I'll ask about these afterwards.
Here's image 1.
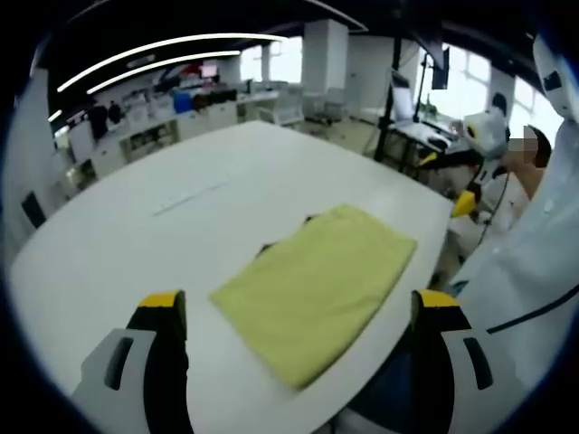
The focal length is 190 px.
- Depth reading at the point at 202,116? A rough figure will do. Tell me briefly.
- 1.9 m.
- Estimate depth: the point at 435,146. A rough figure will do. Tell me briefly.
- About 0.5 m.
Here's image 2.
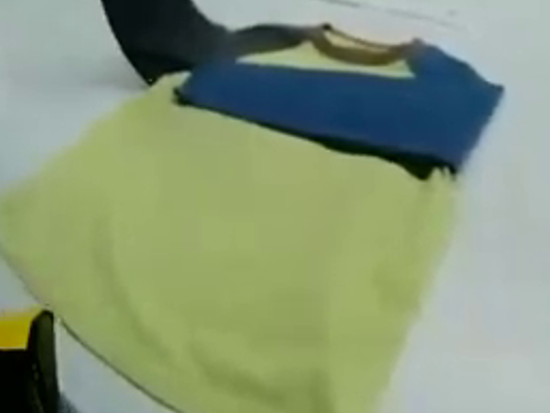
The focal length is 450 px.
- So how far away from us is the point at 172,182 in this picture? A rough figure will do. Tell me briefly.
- Roughly 0.4 m.
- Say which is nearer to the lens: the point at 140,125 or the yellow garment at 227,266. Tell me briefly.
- The yellow garment at 227,266, by the look of it.
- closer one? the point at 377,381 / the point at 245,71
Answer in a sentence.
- Pretty sure it's the point at 377,381.
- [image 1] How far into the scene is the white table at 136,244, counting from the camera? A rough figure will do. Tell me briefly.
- Roughly 0.3 m.
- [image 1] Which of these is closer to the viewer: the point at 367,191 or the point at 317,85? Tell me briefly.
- Should be the point at 367,191.
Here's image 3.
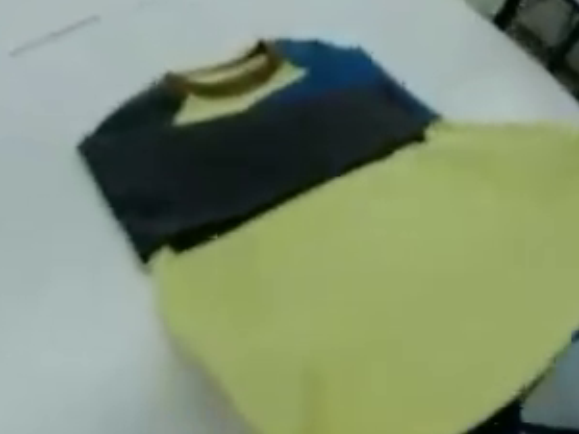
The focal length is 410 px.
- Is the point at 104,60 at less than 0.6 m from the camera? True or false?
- true
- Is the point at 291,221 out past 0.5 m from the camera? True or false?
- false
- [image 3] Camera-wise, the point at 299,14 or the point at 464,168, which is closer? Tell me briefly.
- The point at 464,168.
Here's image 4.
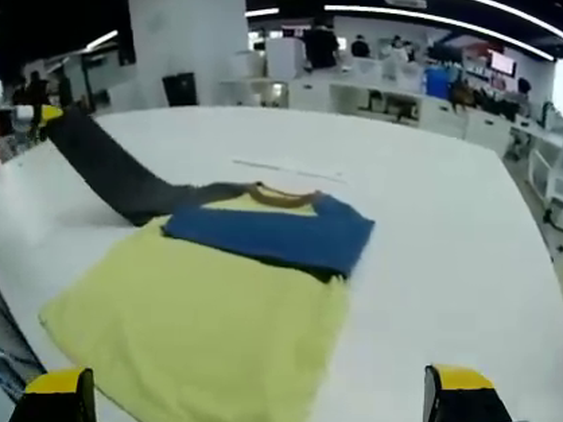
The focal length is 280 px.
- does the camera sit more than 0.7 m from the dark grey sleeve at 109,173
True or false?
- false
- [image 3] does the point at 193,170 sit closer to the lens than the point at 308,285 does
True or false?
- false
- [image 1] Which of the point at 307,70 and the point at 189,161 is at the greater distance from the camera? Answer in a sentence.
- The point at 307,70 is farther.
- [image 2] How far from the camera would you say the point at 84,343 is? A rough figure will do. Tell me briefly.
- 0.3 m, roughly.
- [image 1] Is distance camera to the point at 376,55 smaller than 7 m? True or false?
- true
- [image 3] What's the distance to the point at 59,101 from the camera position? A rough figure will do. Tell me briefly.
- 0.4 m.
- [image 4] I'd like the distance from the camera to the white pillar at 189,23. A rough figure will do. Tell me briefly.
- 2.5 m or so.
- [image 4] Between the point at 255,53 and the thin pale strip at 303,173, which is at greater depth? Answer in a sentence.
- The farther one is the point at 255,53.
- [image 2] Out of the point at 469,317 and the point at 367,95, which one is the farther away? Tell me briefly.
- Farther: the point at 367,95
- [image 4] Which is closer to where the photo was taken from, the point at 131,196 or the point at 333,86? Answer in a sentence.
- That would be the point at 131,196.
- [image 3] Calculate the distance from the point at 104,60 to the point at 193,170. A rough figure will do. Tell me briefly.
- Best guess: 0.2 m.
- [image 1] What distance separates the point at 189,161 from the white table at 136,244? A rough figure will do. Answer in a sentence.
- It's about 0.4 m.
